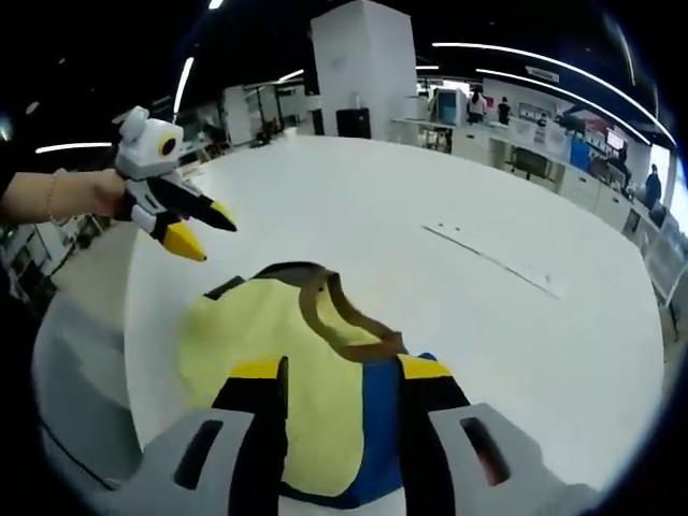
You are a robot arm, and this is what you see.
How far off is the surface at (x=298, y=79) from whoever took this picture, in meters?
4.842

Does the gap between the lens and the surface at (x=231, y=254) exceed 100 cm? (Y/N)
N

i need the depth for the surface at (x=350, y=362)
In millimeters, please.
195

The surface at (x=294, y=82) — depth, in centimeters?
497.2

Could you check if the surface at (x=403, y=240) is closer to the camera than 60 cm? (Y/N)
Y

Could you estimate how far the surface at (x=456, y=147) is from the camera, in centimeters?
181.8

